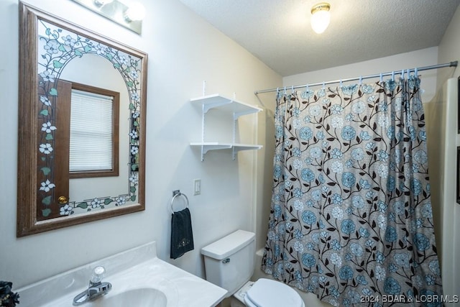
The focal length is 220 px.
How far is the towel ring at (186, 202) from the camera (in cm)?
144.6
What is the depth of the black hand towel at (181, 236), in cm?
138.1
